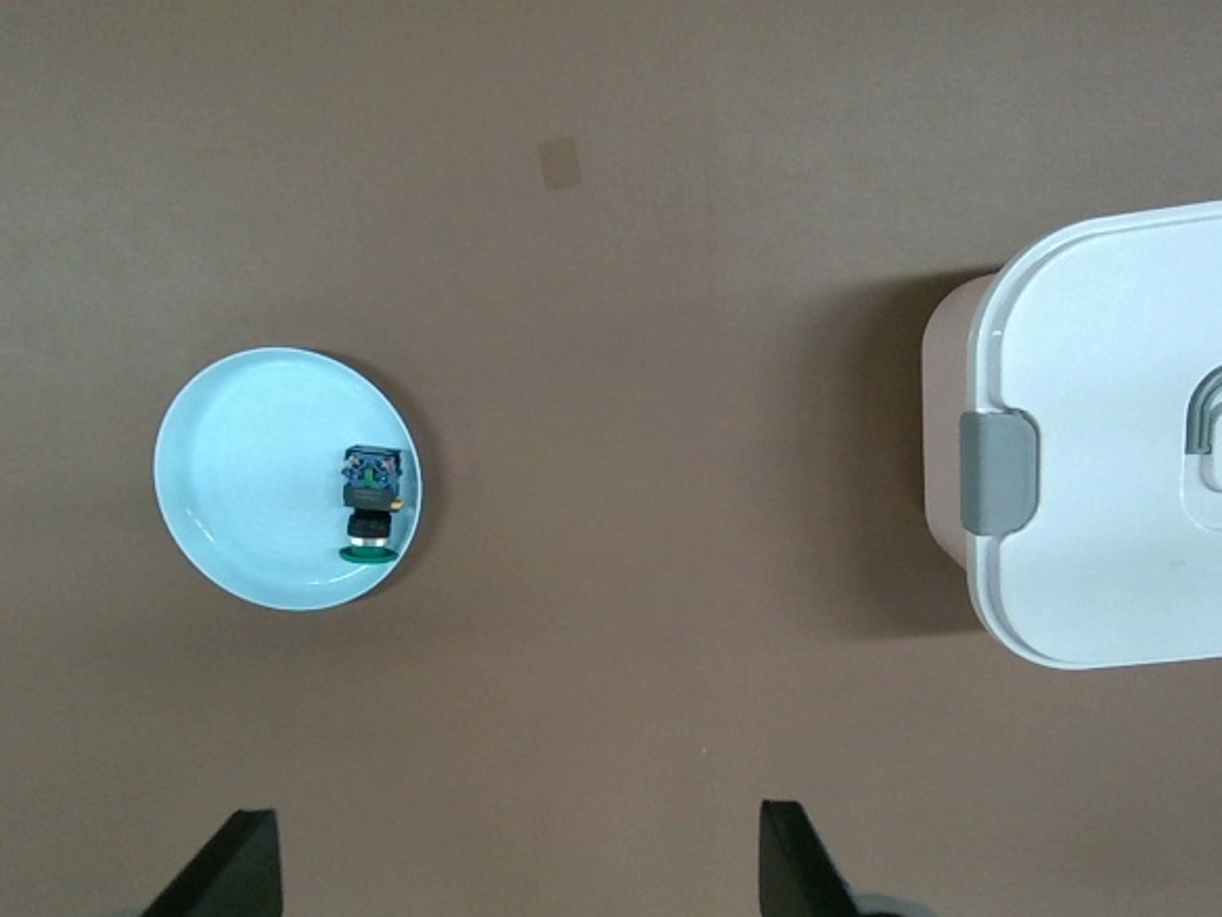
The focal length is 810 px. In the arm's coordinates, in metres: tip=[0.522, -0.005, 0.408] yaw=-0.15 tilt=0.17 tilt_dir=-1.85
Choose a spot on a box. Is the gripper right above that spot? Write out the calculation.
Box: pixel (1112, 440)
Spot straight below the gripper: (572, 450)
Gap right in the image ~ 0.276 m
Gap up in the image ~ 0.030 m
Image right, in the arm's axes = (cos(yaw), sin(yaw)) = (cos(-0.15), sin(-0.15)) = (0.989, -0.149)
Image up, in the arm's axes = (-sin(yaw), cos(yaw)) = (0.149, 0.989)
Move = gap right * image right + gap up * image up = 0.276 * (0.989, -0.149) + 0.030 * (0.149, 0.989) = (0.277, -0.011) m
Target = tip + move = (0.522, -0.005) + (0.277, -0.011) = (0.799, -0.016) m
Length of the move = sqrt(0.277**2 + (-0.011)**2) = 0.277 m
Lined up (within 0.02 m)? 0.277 >= 0.02, so no
